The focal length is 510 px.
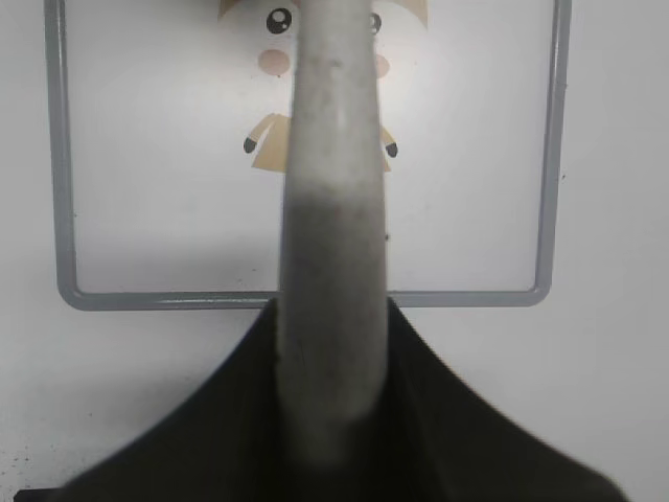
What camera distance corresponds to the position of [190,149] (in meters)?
0.22

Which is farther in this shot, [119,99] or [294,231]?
[119,99]

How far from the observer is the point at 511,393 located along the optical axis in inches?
9.85

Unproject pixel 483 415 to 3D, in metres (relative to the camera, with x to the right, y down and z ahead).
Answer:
(0.021, 0.026, 0.073)

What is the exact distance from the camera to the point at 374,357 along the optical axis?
8.3cm

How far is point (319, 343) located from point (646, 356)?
23.5 centimetres

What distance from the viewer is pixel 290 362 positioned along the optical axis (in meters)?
0.08

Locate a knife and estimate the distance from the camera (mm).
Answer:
(335, 209), 78 mm

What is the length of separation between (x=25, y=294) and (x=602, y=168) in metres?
0.27

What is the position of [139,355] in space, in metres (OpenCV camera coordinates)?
(-0.090, 0.056, 0.235)

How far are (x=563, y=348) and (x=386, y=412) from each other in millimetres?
194

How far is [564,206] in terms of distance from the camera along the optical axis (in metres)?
0.24

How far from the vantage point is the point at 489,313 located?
0.802 ft

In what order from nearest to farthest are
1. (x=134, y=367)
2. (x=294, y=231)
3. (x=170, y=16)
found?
(x=294, y=231)
(x=170, y=16)
(x=134, y=367)

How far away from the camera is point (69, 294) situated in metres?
0.23

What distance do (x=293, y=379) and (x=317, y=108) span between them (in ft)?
0.14

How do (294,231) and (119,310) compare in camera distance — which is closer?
(294,231)

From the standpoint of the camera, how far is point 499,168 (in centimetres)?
23.0
